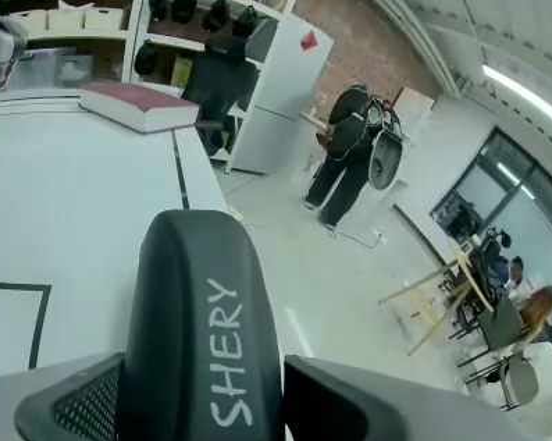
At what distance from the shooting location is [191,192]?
0.232 meters

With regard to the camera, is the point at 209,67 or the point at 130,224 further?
the point at 209,67

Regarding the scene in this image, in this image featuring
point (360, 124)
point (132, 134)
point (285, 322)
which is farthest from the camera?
point (360, 124)

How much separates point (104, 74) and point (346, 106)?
6.665 feet

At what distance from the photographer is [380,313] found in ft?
5.361

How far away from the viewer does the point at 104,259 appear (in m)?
0.119

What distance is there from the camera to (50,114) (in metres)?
0.238

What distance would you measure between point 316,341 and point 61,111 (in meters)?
1.465

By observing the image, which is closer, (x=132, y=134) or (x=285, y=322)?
(x=132, y=134)

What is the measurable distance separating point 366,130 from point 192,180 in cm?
178.8

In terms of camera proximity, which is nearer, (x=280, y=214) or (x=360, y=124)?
(x=360, y=124)

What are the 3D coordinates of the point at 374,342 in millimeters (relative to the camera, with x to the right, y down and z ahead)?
(755, 830, 1372)

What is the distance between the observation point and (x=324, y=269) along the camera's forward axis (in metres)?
1.694

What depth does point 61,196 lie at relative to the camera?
0.136m

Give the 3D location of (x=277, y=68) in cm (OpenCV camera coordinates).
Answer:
(7.9, -128.2, 166.8)

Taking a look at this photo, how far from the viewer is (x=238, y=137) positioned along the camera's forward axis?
186.4 cm

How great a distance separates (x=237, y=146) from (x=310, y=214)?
998 mm

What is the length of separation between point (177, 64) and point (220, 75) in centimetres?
56.1

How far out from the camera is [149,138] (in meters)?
0.297

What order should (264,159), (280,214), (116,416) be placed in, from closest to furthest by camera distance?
(116,416), (280,214), (264,159)

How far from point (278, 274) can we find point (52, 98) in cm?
142.4

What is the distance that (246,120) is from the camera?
1.810 metres

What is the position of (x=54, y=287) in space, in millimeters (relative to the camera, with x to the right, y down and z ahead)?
(-142, 41, 83)
